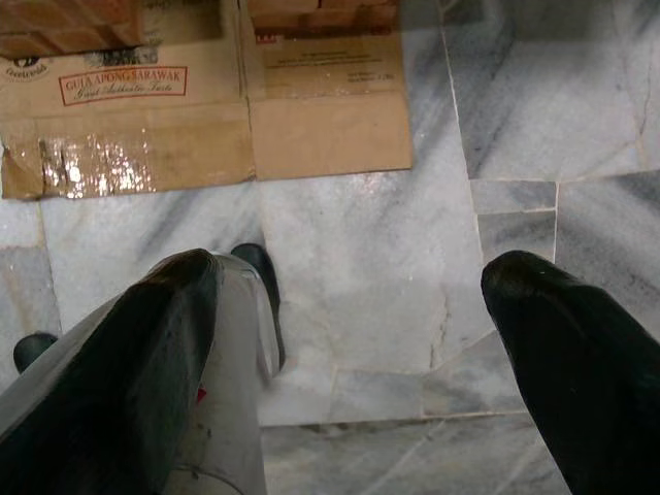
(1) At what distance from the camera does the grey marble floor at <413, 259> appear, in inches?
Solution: 24.2 inches.
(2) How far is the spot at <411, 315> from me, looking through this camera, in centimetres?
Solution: 61.8 centimetres.
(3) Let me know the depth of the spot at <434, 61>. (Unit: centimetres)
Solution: 61.4 centimetres.
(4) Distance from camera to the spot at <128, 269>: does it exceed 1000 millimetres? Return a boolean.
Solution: False
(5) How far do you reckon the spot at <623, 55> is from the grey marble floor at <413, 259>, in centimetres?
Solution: 44.5 centimetres.
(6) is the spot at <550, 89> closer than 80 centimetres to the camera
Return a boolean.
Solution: True
